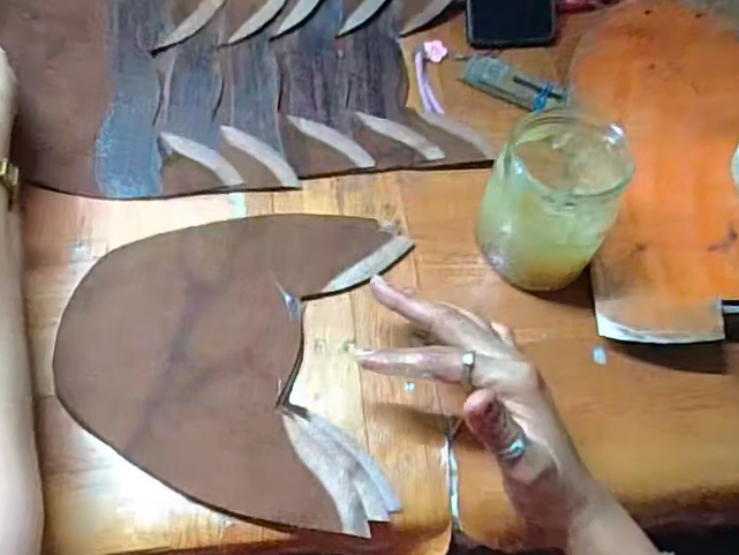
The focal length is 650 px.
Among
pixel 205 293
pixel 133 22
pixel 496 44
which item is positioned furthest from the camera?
pixel 496 44

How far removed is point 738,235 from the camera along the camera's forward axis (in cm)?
46.0

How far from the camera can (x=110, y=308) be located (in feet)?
1.408

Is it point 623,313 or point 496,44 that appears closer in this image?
point 623,313

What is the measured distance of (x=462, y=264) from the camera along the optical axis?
474 mm

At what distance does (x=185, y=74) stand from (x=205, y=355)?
0.844 feet

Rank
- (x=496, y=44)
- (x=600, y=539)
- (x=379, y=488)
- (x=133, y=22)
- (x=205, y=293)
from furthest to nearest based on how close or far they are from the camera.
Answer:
(x=496, y=44) → (x=133, y=22) → (x=205, y=293) → (x=379, y=488) → (x=600, y=539)

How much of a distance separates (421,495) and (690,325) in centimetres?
20.0

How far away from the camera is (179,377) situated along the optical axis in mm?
412

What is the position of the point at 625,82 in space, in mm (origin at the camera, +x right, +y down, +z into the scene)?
(205, -158, 554)

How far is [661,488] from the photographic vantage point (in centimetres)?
42.7

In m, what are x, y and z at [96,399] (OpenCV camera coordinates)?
(-0.173, 0.077, 0.398)

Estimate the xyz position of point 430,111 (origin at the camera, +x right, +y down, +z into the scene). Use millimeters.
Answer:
(49, -136, 545)

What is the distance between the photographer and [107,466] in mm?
383

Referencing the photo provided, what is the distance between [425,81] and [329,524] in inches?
14.53

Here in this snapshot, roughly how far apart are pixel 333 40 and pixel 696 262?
0.340 metres

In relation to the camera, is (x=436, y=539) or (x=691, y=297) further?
(x=691, y=297)

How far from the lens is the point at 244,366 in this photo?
0.416m

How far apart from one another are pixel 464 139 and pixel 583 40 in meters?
0.159

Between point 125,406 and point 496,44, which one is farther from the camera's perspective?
point 496,44

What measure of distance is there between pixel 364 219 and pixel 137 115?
0.679 ft

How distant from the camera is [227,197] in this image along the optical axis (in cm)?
48.5

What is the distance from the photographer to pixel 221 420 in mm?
401
